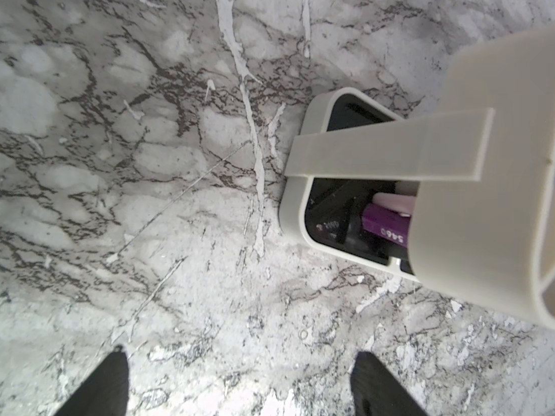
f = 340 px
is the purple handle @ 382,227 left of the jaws no
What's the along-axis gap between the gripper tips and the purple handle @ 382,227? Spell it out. eight centimetres
